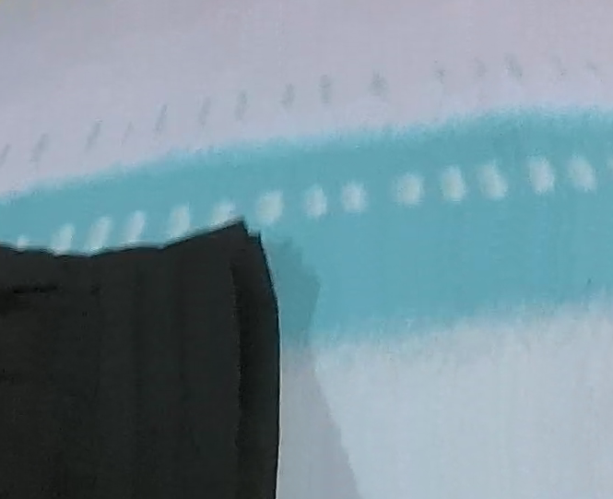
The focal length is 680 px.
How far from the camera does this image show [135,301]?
7.72 inches

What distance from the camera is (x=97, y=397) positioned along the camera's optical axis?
0.174 meters

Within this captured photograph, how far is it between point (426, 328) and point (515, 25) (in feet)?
0.682

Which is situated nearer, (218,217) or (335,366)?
(335,366)

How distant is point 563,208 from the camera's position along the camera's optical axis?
238 millimetres

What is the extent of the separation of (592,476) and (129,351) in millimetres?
132

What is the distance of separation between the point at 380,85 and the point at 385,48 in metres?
0.035

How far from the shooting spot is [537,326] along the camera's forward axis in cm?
20.3

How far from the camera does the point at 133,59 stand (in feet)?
1.249

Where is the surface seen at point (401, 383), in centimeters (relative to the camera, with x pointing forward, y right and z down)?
(19.7, 2.8, 3.8)

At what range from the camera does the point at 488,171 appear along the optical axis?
259mm

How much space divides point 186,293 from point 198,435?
0.156ft

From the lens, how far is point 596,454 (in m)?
0.172

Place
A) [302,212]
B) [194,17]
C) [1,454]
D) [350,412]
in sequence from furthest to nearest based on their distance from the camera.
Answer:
[194,17] → [302,212] → [350,412] → [1,454]

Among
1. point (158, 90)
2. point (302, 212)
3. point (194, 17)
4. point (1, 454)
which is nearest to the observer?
point (1, 454)

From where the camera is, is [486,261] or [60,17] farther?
[60,17]

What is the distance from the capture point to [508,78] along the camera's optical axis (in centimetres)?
30.3

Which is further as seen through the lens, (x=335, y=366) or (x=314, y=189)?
(x=314, y=189)

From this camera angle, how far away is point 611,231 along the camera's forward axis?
227 mm

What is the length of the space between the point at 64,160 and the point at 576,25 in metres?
0.272

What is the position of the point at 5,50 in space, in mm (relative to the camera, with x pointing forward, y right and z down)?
(439, -203, -149)

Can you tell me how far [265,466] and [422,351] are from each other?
0.067m

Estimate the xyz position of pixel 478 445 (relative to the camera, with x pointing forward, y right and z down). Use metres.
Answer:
(0.179, 0.048, 0.052)
